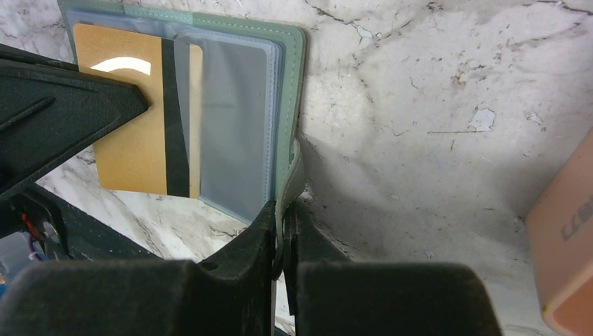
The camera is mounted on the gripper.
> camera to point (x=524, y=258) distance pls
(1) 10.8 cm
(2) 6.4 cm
(1) 10.8 cm
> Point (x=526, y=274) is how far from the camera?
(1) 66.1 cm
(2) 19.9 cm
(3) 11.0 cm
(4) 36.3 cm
(3) 11.0 cm
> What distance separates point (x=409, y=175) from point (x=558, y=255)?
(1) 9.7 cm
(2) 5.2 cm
(2) 5.2 cm
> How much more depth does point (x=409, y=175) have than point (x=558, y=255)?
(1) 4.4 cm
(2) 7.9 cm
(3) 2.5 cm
(1) 4.4 cm
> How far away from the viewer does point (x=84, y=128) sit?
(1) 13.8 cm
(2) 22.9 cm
(1) 13.8 cm
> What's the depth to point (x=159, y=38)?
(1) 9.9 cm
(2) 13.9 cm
(2) 13.9 cm
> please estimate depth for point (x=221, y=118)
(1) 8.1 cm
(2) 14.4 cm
(2) 14.4 cm
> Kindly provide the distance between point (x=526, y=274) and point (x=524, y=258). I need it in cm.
0.7 cm
